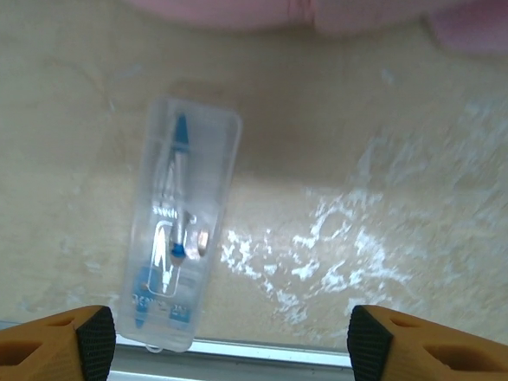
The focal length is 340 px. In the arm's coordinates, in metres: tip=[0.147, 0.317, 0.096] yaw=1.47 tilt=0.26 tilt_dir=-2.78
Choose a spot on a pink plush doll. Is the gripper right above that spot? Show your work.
Pink plush doll: at (468, 21)
Going straight down, the gripper lands at: (254, 235)
Error right in the picture: about 0.088 m
Error up in the picture: about 0.096 m
Picture right, in the arm's axes = (cos(yaw), sin(yaw)) = (cos(1.47), sin(1.47)) = (0.101, 0.995)
Picture up, in the arm's axes = (-sin(yaw), cos(yaw)) = (-0.995, 0.101)
Move = error right * picture right + error up * picture up = 0.088 * (0.101, 0.995) + 0.096 * (-0.995, 0.101) = (-0.087, 0.097) m
Goal = tip + move = (0.147, 0.317) + (-0.087, 0.097) = (0.060, 0.414) m
Distance to move = sqrt((-0.087)^2 + 0.097^2) = 0.130 m
Lined up (within 0.02 m)? 0.130 >= 0.02, so no
